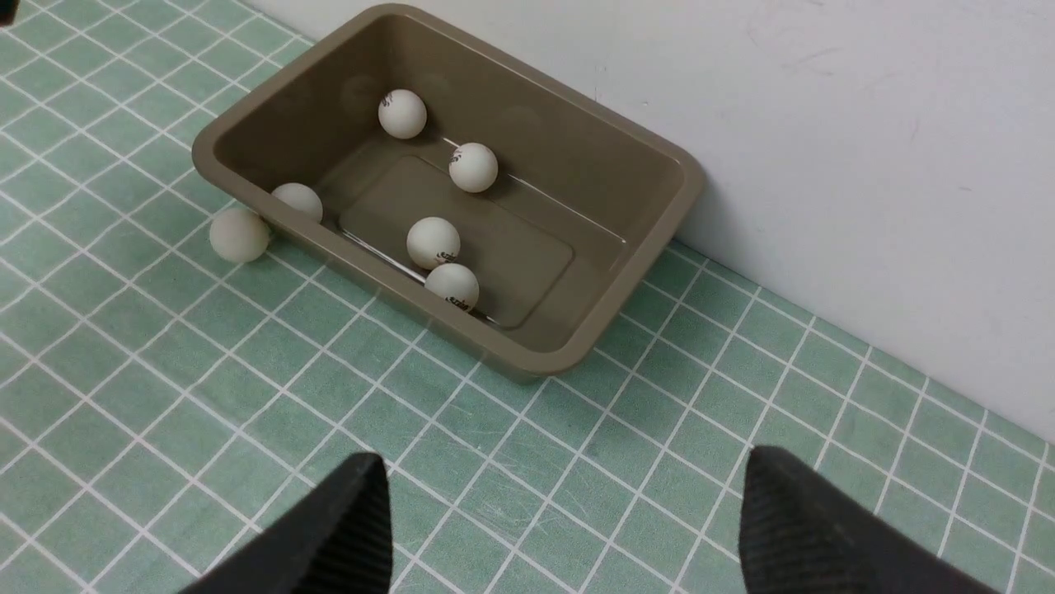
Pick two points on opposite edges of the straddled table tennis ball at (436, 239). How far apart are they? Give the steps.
True span: about 3.9 cm
Endpoints: (408, 252), (456, 232)
Apparent span = sqrt((456 - 408)^2 + (252 - 232)^2) = 52 px
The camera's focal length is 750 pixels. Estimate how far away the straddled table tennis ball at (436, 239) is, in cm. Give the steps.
Depth = focal length * true span / apparent span = 750 * 3.9 / 52 = 56.2 cm
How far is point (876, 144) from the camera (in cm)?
48.1
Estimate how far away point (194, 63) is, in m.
0.67
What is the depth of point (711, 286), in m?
0.61
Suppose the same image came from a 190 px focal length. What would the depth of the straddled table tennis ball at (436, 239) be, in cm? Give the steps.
Depth = focal length * true span / apparent span = 190 * 3.9 / 52 = 14.2 cm
